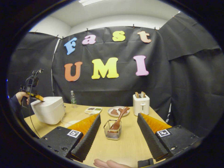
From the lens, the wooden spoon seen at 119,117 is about 0.363 m away.
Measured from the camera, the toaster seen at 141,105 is 0.516 m away.
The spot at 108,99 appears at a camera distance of 0.961 m.
